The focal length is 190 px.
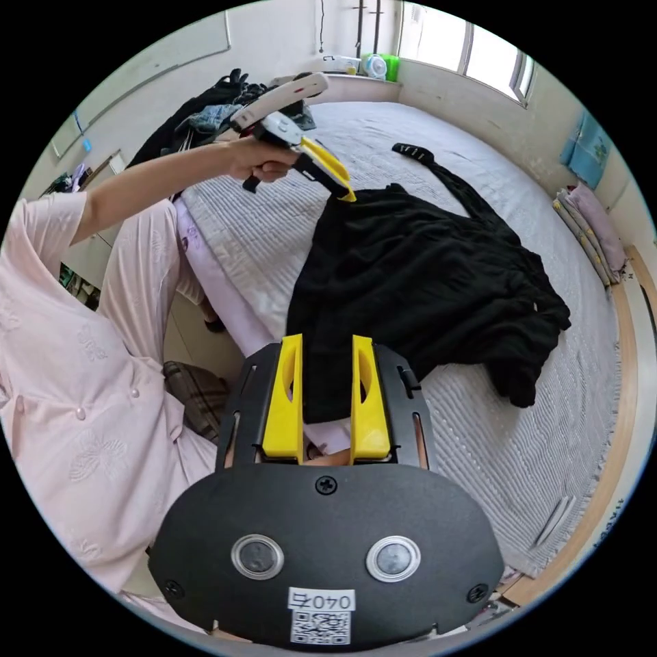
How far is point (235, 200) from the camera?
328 mm

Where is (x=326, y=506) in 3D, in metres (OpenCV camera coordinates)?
(-0.001, 0.046, 0.039)

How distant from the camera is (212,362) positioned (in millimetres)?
681

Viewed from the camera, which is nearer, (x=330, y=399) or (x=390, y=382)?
(x=390, y=382)

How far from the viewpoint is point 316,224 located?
0.29m

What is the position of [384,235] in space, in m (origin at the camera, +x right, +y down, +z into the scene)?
(0.088, -0.161, 0.278)

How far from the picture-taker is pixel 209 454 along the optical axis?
263 millimetres

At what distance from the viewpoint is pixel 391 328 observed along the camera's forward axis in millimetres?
231

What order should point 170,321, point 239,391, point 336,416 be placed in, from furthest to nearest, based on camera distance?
1. point 170,321
2. point 336,416
3. point 239,391

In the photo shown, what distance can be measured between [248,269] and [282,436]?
282 millimetres

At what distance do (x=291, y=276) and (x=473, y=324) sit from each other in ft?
0.89

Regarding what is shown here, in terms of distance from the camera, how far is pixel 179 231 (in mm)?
326

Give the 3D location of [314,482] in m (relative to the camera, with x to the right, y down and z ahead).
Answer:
(-0.004, 0.042, 0.045)

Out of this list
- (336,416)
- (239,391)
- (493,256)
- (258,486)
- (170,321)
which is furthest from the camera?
(170,321)

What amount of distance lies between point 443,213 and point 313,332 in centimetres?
36.0

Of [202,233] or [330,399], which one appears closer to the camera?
[330,399]

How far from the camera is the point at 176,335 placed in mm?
710

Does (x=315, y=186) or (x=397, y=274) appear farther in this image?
(x=315, y=186)

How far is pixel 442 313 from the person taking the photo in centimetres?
22.9

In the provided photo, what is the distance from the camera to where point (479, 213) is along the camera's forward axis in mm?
306

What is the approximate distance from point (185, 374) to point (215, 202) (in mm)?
441

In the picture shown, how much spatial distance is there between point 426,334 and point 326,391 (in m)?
0.15

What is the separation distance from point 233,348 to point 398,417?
29.53 inches
